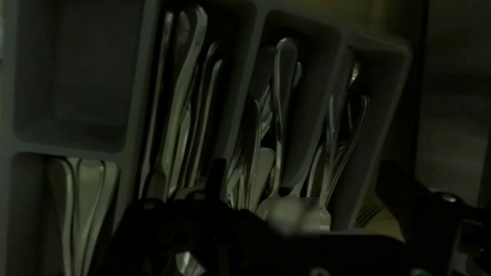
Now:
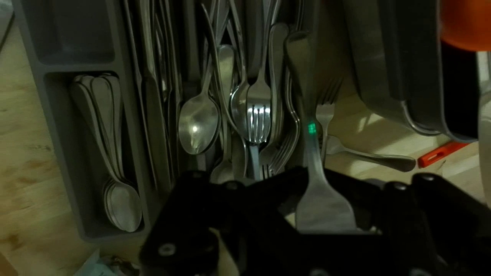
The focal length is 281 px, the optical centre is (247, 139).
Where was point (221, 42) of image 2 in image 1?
[261, 144]
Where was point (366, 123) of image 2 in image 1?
hidden
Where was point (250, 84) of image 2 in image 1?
[280, 196]
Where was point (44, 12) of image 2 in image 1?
[44, 67]
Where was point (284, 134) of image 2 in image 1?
hidden
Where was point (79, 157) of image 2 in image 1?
[31, 256]
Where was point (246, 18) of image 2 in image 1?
[295, 122]
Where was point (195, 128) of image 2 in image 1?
hidden
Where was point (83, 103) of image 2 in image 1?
[59, 185]
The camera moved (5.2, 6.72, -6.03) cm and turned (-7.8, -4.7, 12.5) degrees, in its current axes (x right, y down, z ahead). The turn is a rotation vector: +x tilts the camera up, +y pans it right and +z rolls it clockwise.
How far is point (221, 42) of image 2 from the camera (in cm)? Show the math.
Match in image 1: (261, 144)
Lens distortion: small
Corrected for the turn = (261, 144) rotated by (7.8, 4.7, -12.5) degrees = (281, 100)
Disparity in x = 281 − 221 = 60 px
Pixels from centre = 281 − 247 = 34 px
Depth = (focal length × move right − pixels from centre × move ahead) ÷ disparity = (281 × 5.2 − 34 × (-6.03)) ÷ 60 = (1461.2 − (-205.02)) ÷ 60 = 1666.22 ÷ 60 = 27.8 cm
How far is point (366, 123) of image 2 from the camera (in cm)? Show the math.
Match in image 1: hidden, so can't triangulate
Depth ≈ 38.5 cm
